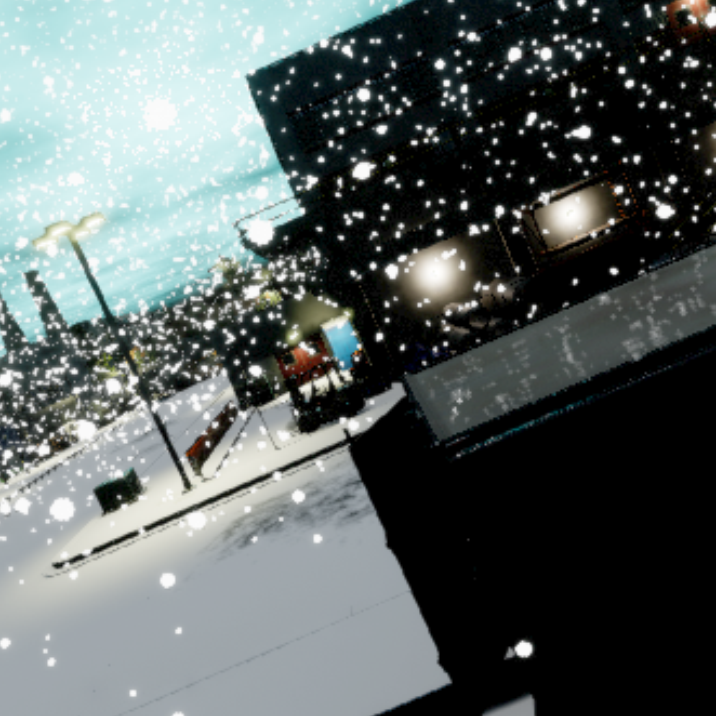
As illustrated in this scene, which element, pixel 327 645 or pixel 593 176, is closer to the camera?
pixel 327 645

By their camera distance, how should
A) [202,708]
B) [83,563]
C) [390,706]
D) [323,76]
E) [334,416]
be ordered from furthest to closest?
1. [323,76]
2. [334,416]
3. [83,563]
4. [202,708]
5. [390,706]

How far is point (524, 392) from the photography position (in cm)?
424

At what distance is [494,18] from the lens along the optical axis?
104ft

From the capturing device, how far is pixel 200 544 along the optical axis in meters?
18.3

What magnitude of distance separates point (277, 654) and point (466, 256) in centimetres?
2527

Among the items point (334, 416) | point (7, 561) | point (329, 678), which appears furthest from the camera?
point (7, 561)

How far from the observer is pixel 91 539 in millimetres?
23267

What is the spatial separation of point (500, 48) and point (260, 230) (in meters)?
32.1

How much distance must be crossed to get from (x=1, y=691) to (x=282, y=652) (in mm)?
7735

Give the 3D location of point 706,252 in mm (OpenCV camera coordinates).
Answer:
(3093, -949, 6214)

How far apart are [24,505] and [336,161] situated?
25.8m

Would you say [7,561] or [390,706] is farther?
[7,561]

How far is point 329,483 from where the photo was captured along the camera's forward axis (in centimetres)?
1873

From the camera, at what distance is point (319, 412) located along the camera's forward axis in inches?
1019

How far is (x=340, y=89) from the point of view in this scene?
104 ft

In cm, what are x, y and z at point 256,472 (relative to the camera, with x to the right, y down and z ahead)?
(-334, 372, 2260)

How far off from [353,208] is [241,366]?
43.4 ft

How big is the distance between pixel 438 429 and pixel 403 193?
29.4 meters

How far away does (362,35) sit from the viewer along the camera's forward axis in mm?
31590

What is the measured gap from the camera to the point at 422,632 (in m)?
9.05

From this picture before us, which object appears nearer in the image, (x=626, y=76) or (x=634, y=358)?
(x=634, y=358)

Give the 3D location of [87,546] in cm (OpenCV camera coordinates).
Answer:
(-887, 614, 2255)
